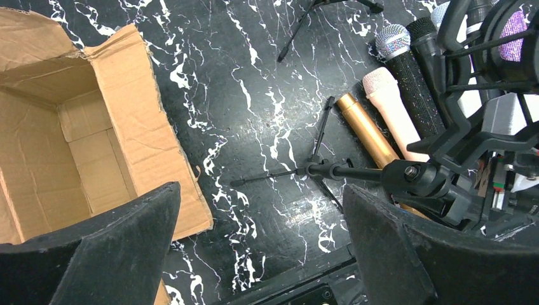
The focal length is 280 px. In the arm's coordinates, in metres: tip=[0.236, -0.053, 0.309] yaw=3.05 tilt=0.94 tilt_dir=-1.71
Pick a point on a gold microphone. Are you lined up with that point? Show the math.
Gold microphone: at (382, 152)
Going straight down, the gripper lands at: (249, 178)
Gap right in the image ≈ 0.204 m
Gap up in the image ≈ 0.041 m
Image right, in the arm's axes = (cos(yaw), sin(yaw)) = (cos(3.05), sin(3.05)) = (-0.996, 0.091)
Image up, in the arm's axes = (-sin(yaw), cos(yaw)) = (-0.091, -0.996)
Move = gap right × image right + gap up × image up = 0.204 × (-0.996, 0.091) + 0.041 × (-0.091, -0.996) = (-0.207, -0.022) m
Goal = tip + move = (0.236, -0.053) + (-0.207, -0.022) = (0.029, -0.075) m
Distance to move = √((-0.207)² + (-0.022)²) = 0.208 m
Lined up (within 0.02 m)? 0.208 ≥ 0.02, so no
